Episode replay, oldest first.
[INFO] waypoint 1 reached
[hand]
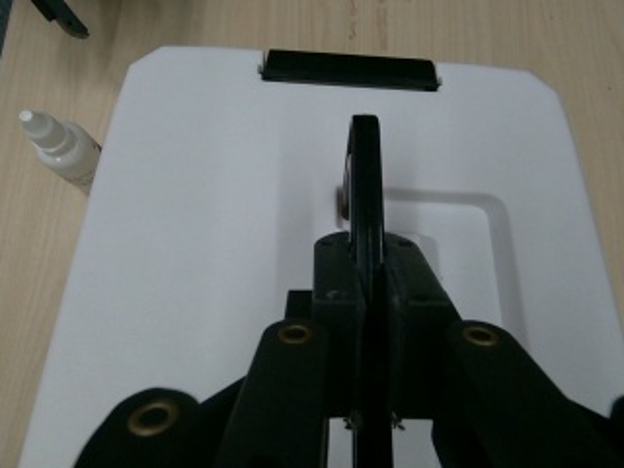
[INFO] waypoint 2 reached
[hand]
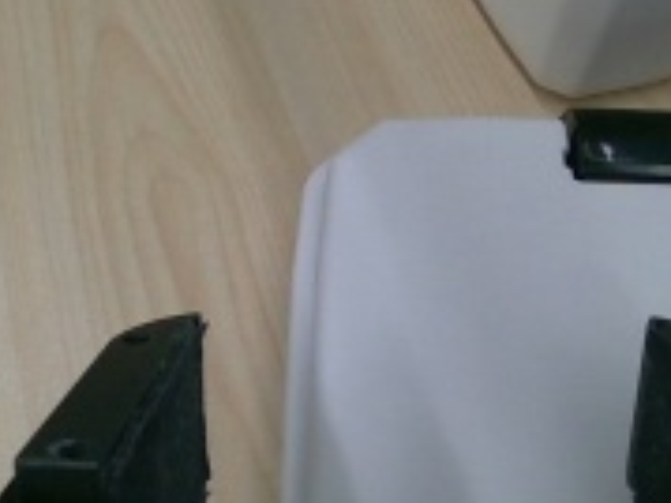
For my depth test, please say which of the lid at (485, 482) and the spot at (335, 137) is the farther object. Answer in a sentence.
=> Comparing the spot at (335, 137) and the lid at (485, 482), the more distant object is the spot at (335, 137).
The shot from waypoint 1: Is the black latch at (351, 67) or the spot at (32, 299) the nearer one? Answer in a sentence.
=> In the comparison between the black latch at (351, 67) and the spot at (32, 299), the closer to the camera is the black latch at (351, 67).
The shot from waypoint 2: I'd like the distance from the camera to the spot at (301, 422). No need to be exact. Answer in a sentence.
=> Seen from the camera, the spot at (301, 422) lies at a depth of 15 cm.
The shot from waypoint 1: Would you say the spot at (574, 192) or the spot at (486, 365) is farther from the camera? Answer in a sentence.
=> Out of the spot at (574, 192) and the spot at (486, 365), the one further from the camera is the spot at (574, 192).
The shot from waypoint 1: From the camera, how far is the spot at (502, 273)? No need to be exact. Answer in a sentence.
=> The range from the camera to the spot at (502, 273) is 16 cm.
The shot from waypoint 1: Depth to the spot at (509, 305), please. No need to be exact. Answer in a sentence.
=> Measured from the camera, the spot at (509, 305) is 16 cm away.
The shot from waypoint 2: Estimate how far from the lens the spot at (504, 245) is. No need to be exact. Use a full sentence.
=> The camera's distance to the spot at (504, 245) comes out to 16 cm.
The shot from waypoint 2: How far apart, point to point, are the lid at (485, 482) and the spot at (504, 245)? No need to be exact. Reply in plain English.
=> Straight-line distance, the lid at (485, 482) to the spot at (504, 245): 5 cm.
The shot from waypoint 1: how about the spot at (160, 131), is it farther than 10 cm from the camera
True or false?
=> true
